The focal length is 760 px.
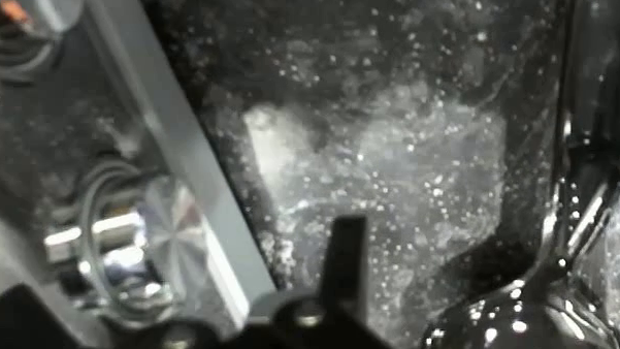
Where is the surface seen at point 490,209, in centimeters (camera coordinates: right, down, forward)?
(5.0, 1.0, 20.6)

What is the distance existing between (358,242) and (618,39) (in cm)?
7.7

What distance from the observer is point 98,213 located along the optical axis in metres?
0.154

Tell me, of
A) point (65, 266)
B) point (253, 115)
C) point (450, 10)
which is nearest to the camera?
point (65, 266)

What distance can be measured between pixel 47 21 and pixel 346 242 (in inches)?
2.58

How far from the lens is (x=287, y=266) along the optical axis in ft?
0.745

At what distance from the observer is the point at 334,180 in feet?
0.692

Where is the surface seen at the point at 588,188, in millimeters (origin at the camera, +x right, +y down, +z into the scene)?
(70, 4, 182)

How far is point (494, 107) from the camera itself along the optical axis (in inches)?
7.60

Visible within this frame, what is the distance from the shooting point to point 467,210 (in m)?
0.208

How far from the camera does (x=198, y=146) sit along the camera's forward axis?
199 mm

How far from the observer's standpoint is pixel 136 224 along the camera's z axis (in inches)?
6.07

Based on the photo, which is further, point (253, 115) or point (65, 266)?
point (253, 115)

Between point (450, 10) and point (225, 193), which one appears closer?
point (450, 10)

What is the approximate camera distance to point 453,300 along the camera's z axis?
8.76 inches

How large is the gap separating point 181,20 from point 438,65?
0.066 m

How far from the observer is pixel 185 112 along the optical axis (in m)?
0.197

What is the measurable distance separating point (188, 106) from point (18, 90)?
59 millimetres

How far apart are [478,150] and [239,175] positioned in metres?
0.066

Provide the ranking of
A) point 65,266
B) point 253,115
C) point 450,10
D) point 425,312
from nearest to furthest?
1. point 65,266
2. point 450,10
3. point 253,115
4. point 425,312

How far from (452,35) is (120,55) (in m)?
0.078

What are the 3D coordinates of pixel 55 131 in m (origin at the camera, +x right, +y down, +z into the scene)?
(-0.048, -0.008, 0.153)
